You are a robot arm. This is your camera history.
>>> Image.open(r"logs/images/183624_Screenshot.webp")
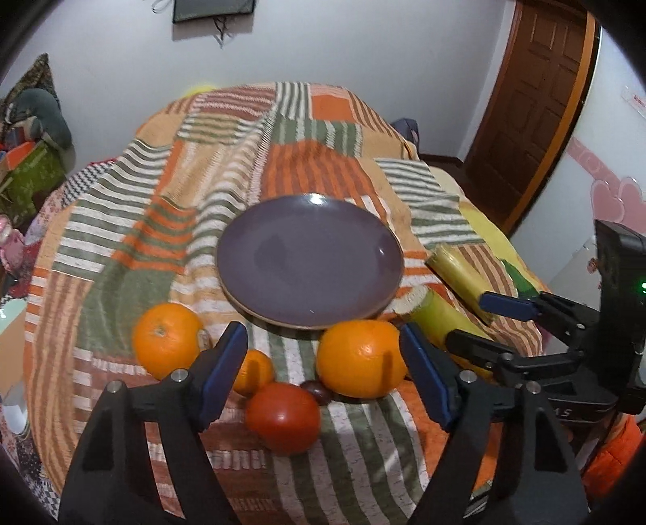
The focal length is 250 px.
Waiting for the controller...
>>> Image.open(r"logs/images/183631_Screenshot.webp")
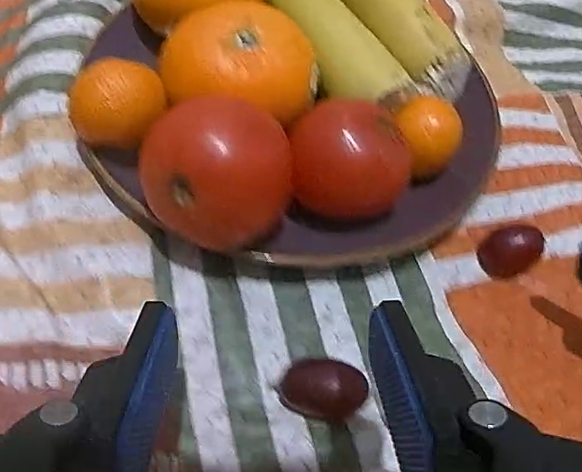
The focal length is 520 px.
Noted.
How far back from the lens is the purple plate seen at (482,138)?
Approx. 220 mm.
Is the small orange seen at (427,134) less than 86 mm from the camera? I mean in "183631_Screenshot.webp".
No.
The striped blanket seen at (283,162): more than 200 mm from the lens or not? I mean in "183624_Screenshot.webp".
Yes.
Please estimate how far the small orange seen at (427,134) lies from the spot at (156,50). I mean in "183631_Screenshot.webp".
Approx. 132 mm.
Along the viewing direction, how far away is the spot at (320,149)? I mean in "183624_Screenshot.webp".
Approx. 435 mm.
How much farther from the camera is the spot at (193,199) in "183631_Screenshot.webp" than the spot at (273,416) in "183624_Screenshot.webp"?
31 mm.
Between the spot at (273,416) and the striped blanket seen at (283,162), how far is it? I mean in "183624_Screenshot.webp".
Approx. 356 mm.
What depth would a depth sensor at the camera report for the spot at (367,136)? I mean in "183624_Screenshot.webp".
Approx. 515 mm.
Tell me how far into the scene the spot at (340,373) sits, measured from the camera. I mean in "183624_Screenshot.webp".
Approx. 143 mm.
